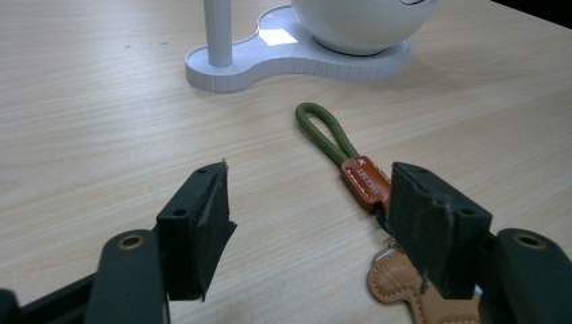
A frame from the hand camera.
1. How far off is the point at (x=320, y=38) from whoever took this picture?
around 27.4 cm
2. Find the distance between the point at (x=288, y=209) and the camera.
around 16.0 cm
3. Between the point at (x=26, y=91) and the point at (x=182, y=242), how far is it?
around 22.3 cm
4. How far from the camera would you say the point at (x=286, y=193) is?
around 16.8 cm
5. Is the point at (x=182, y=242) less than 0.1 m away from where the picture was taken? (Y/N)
Y
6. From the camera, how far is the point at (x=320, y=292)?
around 13.0 cm
